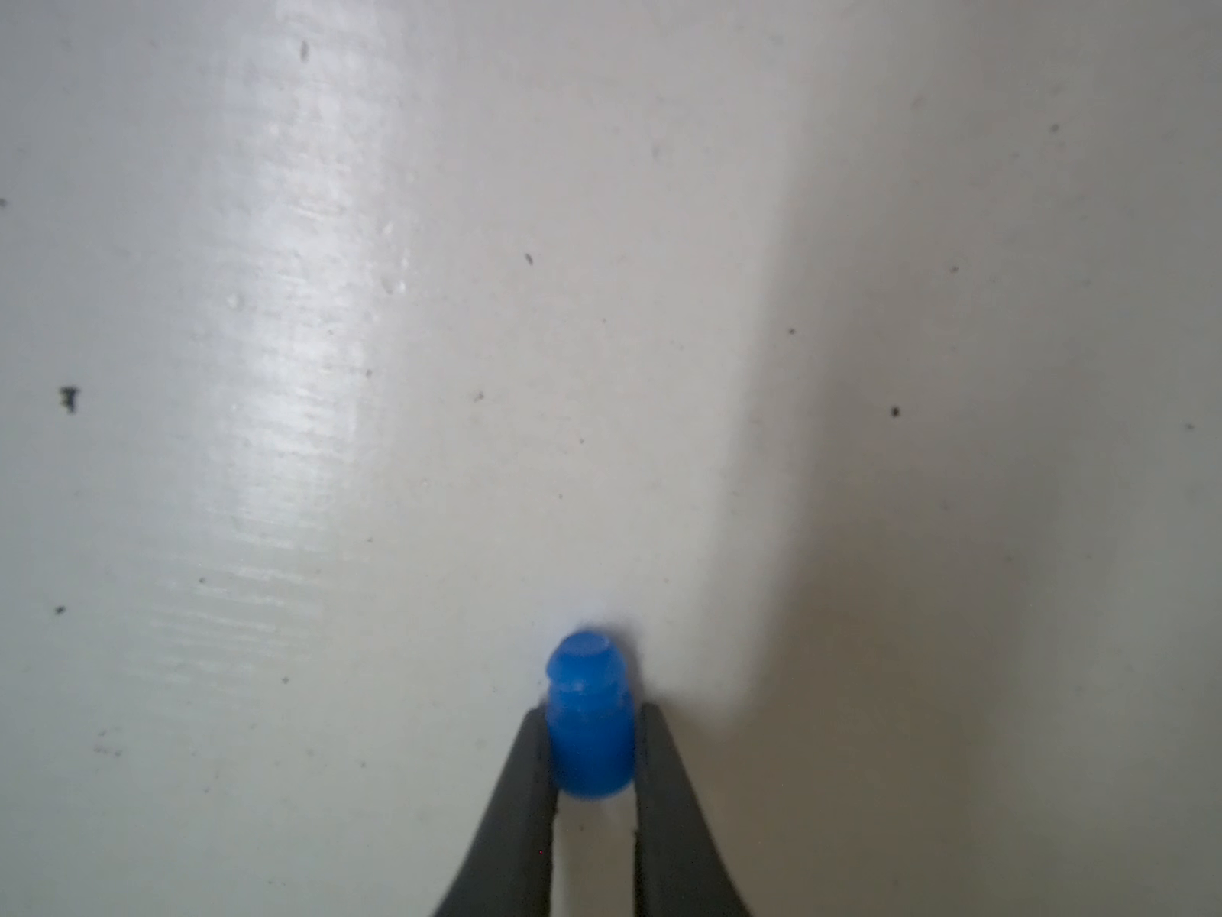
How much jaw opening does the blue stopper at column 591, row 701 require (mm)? 15 millimetres
